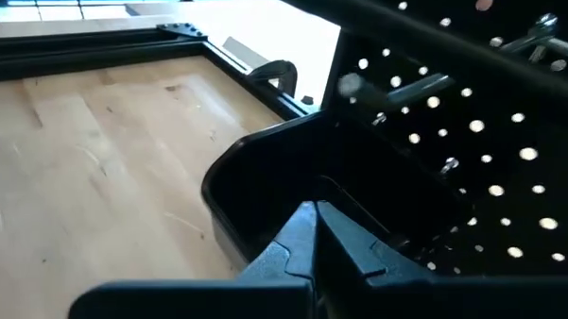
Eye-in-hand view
Q: What is the depth value of the spot at pixel 566,55? (in centimeters) Just the number.
A: 11.4
Q: If you measured from the camera, would the spot at pixel 346,304 or the spot at pixel 10,280 be closer?
A: spot at pixel 346,304
Q: How far does the camera sit from the spot at pixel 60,237? (in centimeters) Just the number.
A: 21.4
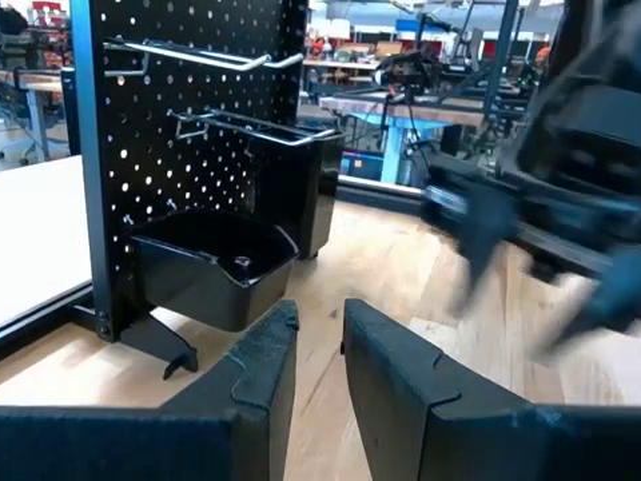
Q: What is the depth value of the spot at pixel 254,303? (in centimeters) Just the number.
A: 30.0
Q: If you measured from the camera, would the spot at pixel 462,108 or the spot at pixel 12,147 be closer?
A: spot at pixel 462,108
Q: How far does the camera sit from the spot at pixel 498,50? (in centimeters) Just the number.
A: 217.4
